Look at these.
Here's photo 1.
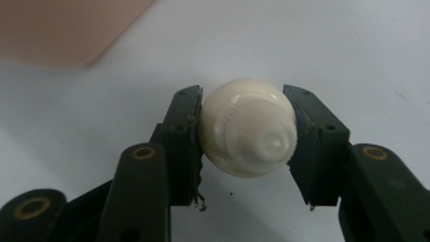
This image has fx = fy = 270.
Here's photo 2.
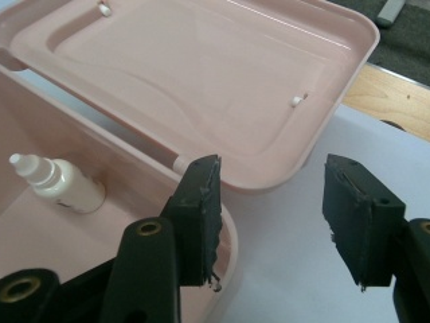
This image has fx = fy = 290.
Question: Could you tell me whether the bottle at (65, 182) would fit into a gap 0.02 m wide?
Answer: No

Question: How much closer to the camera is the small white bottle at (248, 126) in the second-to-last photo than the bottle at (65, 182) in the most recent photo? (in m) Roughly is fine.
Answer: 0.13

